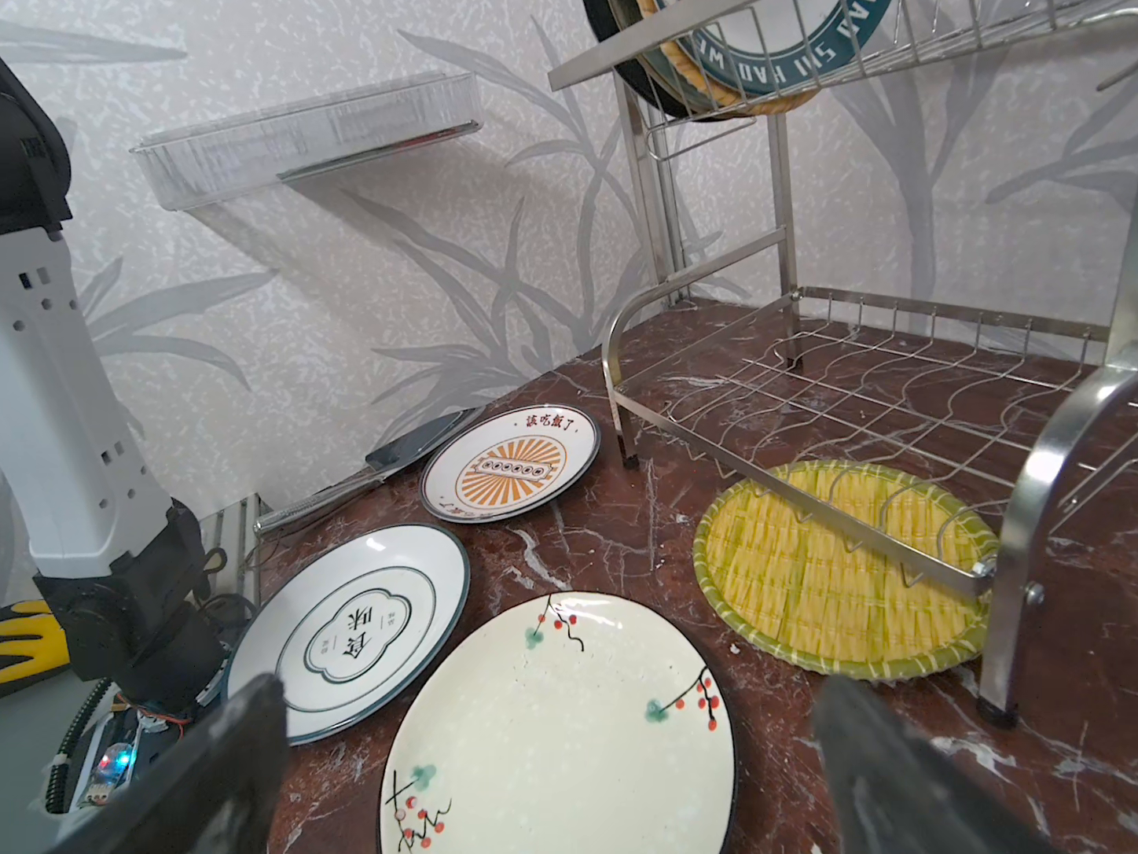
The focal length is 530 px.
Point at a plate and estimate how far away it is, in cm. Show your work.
Position in the image: (561, 750)
Opposite edges: (400, 728), (728, 728)
Size in pixels = 728 − 400 = 328 px
True size ≈ 19.6 cm
Depth = focal length × true size ÷ size in pixels = 530 × 19.6 ÷ 328 = 31.7 cm
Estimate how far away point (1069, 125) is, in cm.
44.6
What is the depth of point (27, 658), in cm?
50.0
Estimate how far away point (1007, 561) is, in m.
0.224
